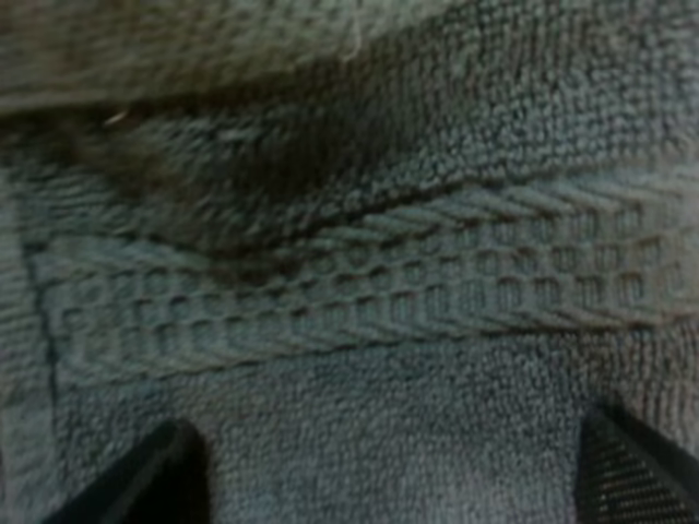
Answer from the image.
From where the picture was taken, the folded towel at [360, 329] is about 11.7 centimetres away.
The camera's distance to the spot at [334, 488] is greater than its distance to the spot at [591, 437] by 3.1 centimetres.
The estimated depth of the spot at [281, 270] from the camera is 11.4 centimetres.
The distance between the lens and the spot at [368, 334] is 11.7 centimetres.
When the spot at [590, 27] and the spot at [566, 390] are compared by distance to the camera, the closer is the spot at [590, 27].
From the lens, the spot at [97, 235] is about 11.6 centimetres away.
